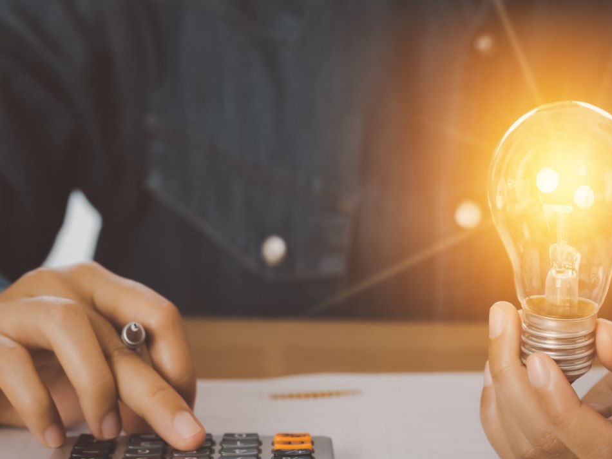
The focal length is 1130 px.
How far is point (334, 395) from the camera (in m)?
0.52
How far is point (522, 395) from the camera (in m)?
0.40
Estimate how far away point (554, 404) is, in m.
0.39
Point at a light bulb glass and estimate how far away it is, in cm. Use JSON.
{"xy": [565, 222], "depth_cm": 42.7}
